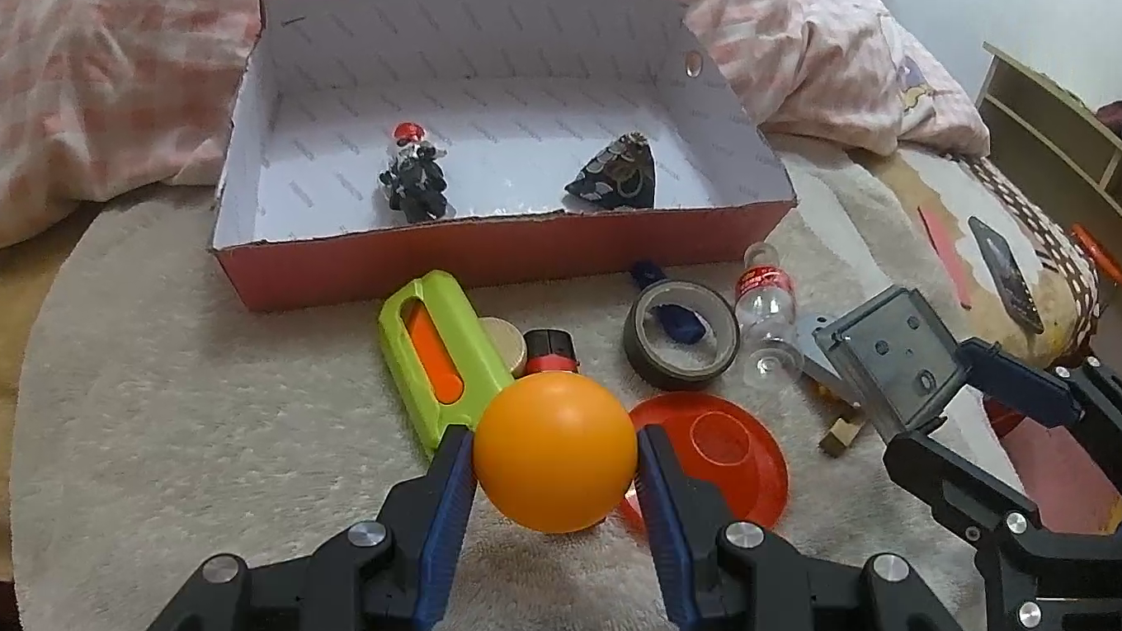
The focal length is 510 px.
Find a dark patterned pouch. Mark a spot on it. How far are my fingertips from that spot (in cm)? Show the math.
Where the fingertips would meet: at (551, 438), depth: about 13.1 cm
Dark patterned pouch: at (613, 174), depth: about 25.4 cm
Forward = object depth - fingertip depth = 25.4 - 13.1 = 12.3 cm
Right of the fingertips: about 3.2 cm
Down from the fingertips: about -10.3 cm
Distance = sqrt(forward^2 + right^2 + down^2) = sqrt(12.3^2 + 3.2^2 + (-10.3)^2) = 16.4 cm
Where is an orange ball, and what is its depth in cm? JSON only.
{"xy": [555, 454], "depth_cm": 10.4}
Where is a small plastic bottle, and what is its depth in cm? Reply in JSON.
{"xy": [765, 315], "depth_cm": 21.6}
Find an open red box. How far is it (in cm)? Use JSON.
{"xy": [508, 256], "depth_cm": 21.7}
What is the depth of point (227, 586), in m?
0.060
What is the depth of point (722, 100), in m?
0.291
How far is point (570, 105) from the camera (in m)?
0.318
